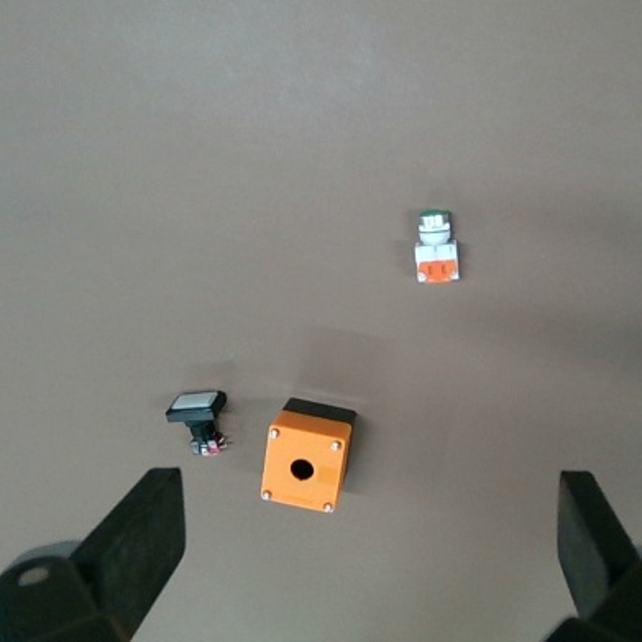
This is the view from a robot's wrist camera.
Query: Grasp planning: width of the orange box near (x=309, y=435)? A rough figure will do.
Result: About 74 millimeters.
Query: What's the z-distance of the orange box near (x=309, y=435) from the camera? A rough figure will do.
Result: About 579 millimeters.
